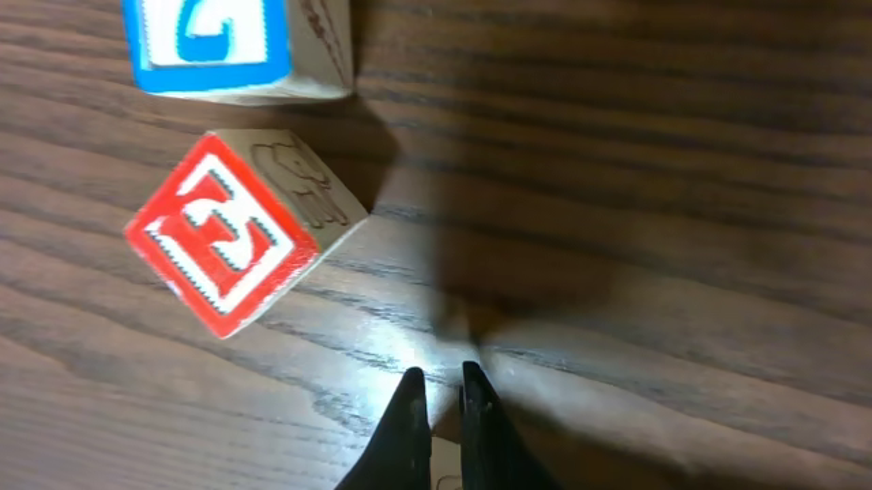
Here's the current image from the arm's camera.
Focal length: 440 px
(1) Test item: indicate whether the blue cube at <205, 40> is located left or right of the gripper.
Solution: I'm going with left.
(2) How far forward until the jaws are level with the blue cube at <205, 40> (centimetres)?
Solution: Roughly 0.9 centimetres ahead of the tips.
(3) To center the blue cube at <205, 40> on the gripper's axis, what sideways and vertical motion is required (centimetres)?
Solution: It's 3.8 centimetres left and 7.2 centimetres up.
